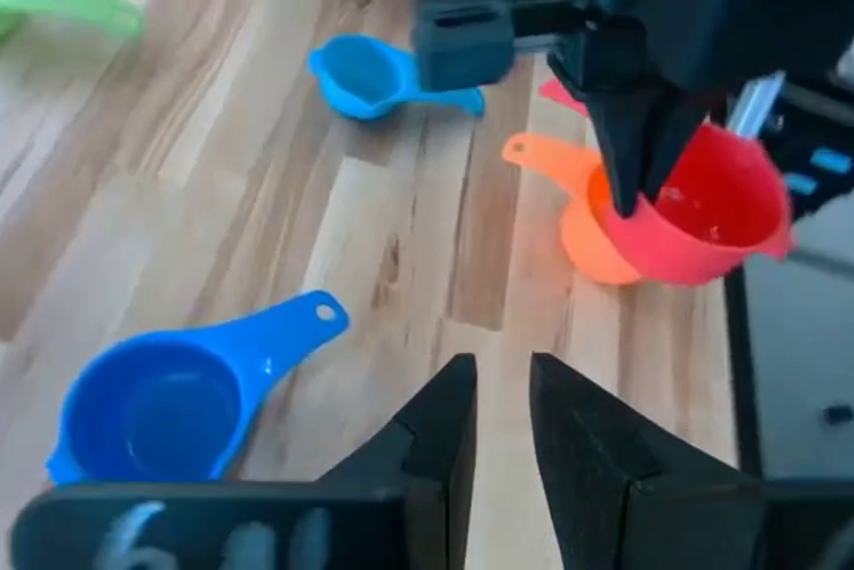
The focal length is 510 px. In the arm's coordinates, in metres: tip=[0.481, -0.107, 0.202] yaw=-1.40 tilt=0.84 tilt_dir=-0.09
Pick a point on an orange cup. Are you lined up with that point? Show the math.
Orange cup: pixel (576, 238)
Going straight down, the gripper lands at: (381, 480)
Error right in the image ~ 0.125 m
Error up in the image ~ 0.164 m
Image right, in the arm's axes = (cos(yaw), sin(yaw)) = (cos(-1.40), sin(-1.40)) = (0.170, -0.985)
Image up, in the arm's axes = (-sin(yaw), cos(yaw)) = (0.985, 0.170)
Move = error right * image right + error up * image up = 0.125 * (0.170, -0.985) + 0.164 * (0.985, 0.170) = (0.183, -0.095) m
Goal = tip + move = (0.481, -0.107) + (0.183, -0.095) = (0.664, -0.202) m
Distance to move = sqrt(0.183**2 + (-0.095)**2) = 0.206 m
Lined up (within 0.02 m)? 0.206 >= 0.02, so no
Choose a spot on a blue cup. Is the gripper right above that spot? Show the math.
Blue cup: pixel (160, 402)
Going straight down, the gripper lands at: (381, 480)
Error right in the image ~ -0.121 m
Error up in the image ~ 0.035 m
Image right, in the arm's axes = (cos(yaw), sin(yaw)) = (cos(-1.40), sin(-1.40)) = (0.170, -0.985)
Image up, in the arm's axes = (-sin(yaw), cos(yaw)) = (0.985, 0.170)
Move = error right * image right + error up * image up = -0.121 * (0.170, -0.985) + 0.035 * (0.985, 0.170) = (0.014, 0.125) m
Goal = tip + move = (0.481, -0.107) + (0.014, 0.125) = (0.495, 0.018) m
Distance to move = sqrt(0.014**2 + 0.125**2) = 0.126 m
Lined up (within 0.02 m)? 0.126 >= 0.02, so no
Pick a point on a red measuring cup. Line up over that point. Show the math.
Red measuring cup: pixel (712, 200)
Going straight down, the gripper lands at: (381, 480)
Error right in the image ~ 0.151 m
Error up in the image ~ 0.131 m
Image right, in the arm's axes = (cos(yaw), sin(yaw)) = (cos(-1.40), sin(-1.40)) = (0.170, -0.985)
Image up, in the arm's axes = (-sin(yaw), cos(yaw)) = (0.985, 0.170)
Move = error right * image right + error up * image up = 0.151 * (0.170, -0.985) + 0.131 * (0.985, 0.170) = (0.155, -0.126) m
Goal = tip + move = (0.481, -0.107) + (0.155, -0.126) = (0.636, -0.233) m
Distance to move = sqrt(0.155**2 + (-0.126)**2) = 0.200 m
Lined up before the move (within 0.02 m)? 0.200 >= 0.02, so no
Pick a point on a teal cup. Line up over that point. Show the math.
Teal cup: pixel (362, 78)
Going straight down, the gripper lands at: (381, 480)
Error right in the image ~ -0.036 m
Error up in the image ~ 0.268 m
Image right, in the arm's axes = (cos(yaw), sin(yaw)) = (cos(-1.40), sin(-1.40)) = (0.170, -0.985)
Image up, in the arm's axes = (-sin(yaw), cos(yaw)) = (0.985, 0.170)
Move = error right * image right + error up * image up = -0.036 * (0.170, -0.985) + 0.268 * (0.985, 0.170) = (0.258, 0.081) m
Goal = tip + move = (0.481, -0.107) + (0.258, 0.081) = (0.739, -0.026) m
Distance to move = sqrt(0.258**2 + 0.081**2) = 0.270 m
Lined up before the move (within 0.02 m)? 0.270 >= 0.02, so no
